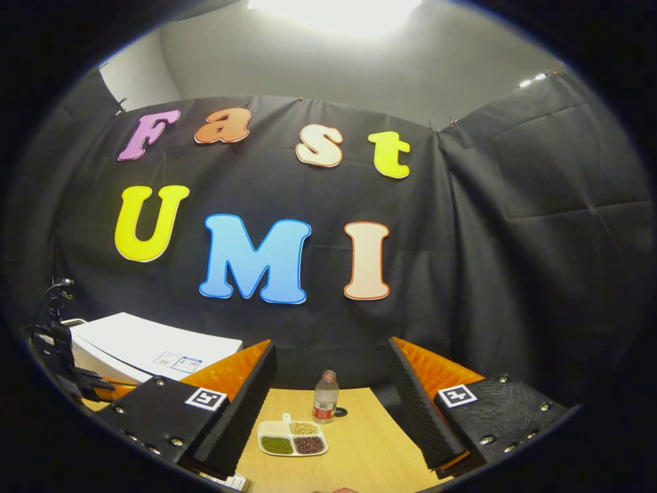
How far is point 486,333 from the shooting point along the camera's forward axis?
548 millimetres

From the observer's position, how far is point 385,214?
0.79 meters

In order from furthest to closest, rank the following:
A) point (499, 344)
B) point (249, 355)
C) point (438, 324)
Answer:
1. point (438, 324)
2. point (499, 344)
3. point (249, 355)

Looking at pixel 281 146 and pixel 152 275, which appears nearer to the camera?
pixel 152 275

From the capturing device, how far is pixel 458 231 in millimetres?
756

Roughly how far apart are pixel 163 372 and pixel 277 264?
497 millimetres

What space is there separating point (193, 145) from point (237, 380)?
84.9cm

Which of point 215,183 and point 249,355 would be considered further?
point 215,183

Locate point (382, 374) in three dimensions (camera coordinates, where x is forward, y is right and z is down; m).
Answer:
(0.665, 0.203, 0.538)

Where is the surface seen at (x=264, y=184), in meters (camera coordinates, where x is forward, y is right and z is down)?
(0.685, -0.213, -0.235)

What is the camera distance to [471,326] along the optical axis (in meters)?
0.61

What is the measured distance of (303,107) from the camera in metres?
0.75

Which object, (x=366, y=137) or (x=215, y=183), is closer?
(x=215, y=183)

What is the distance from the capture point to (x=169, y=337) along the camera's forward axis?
0.38 m

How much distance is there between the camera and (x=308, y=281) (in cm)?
69.3

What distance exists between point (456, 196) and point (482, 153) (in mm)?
245

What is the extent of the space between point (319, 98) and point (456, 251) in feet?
3.17

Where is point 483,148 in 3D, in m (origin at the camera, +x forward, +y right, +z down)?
(0.625, 0.617, -0.446)

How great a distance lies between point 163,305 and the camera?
1.792ft

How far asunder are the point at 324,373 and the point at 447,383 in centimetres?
44.9

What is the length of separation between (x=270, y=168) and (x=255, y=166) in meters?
0.06

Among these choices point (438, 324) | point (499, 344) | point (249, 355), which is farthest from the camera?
point (438, 324)

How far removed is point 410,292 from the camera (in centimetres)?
75.4
